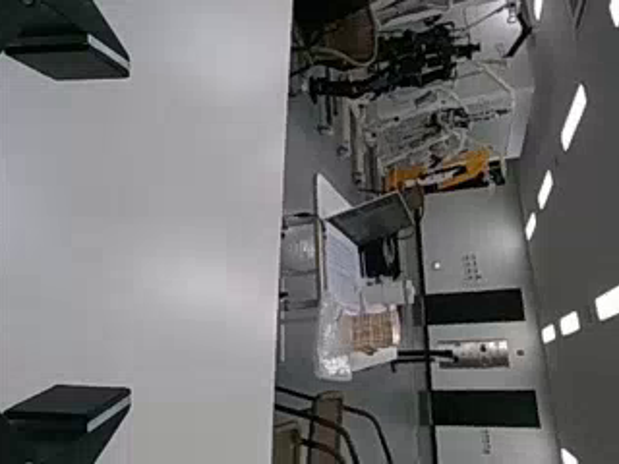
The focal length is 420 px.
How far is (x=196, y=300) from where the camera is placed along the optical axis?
0.465 metres

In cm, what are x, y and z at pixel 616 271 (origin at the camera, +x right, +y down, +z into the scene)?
(345.7, 44.8, 451.4)

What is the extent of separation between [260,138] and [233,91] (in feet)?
0.278

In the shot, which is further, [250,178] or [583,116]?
[583,116]

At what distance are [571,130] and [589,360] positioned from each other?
331.0 cm

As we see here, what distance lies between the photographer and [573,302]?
6.382 metres

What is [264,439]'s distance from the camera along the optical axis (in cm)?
56.0

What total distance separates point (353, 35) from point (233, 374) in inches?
89.14

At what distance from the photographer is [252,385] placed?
0.550m

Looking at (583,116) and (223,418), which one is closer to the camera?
(223,418)

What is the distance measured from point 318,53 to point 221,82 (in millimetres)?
1746

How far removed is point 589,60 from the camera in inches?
179.54

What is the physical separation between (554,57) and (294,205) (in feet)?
16.783

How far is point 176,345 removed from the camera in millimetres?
428

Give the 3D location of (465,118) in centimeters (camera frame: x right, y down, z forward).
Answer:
(155.1, -112.8, 408.7)

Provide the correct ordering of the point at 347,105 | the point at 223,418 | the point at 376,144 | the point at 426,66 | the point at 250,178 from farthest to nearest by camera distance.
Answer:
the point at 376,144 > the point at 347,105 > the point at 426,66 > the point at 250,178 > the point at 223,418

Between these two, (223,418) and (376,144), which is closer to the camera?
(223,418)

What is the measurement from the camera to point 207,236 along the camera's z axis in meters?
0.499

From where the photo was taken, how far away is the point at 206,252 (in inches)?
19.39

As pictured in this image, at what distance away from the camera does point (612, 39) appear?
3.898 meters

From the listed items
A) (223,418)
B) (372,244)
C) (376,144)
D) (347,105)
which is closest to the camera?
(223,418)

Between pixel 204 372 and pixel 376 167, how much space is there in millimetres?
5486

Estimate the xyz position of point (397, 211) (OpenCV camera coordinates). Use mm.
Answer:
(279, -64, 1318)
